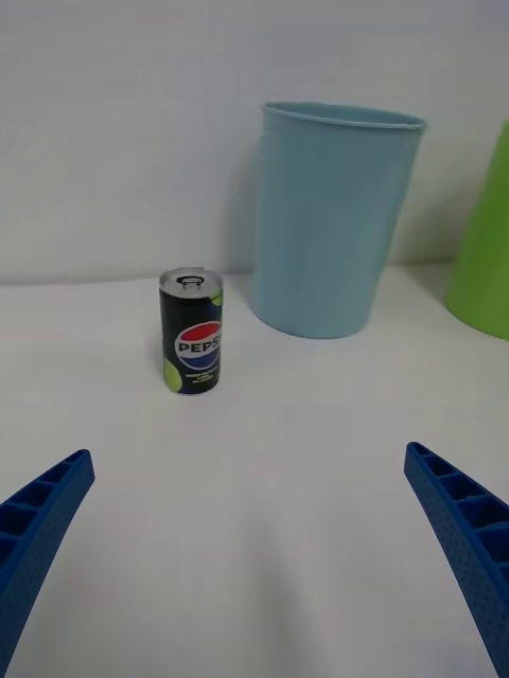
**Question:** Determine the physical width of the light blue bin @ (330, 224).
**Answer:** around 5.7 in

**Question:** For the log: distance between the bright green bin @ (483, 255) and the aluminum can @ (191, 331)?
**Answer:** around 14.4 in

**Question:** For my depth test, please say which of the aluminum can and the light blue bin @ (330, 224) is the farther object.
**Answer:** the light blue bin

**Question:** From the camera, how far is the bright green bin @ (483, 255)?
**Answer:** around 19.2 in

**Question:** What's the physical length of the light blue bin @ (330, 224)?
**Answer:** around 10.4 in

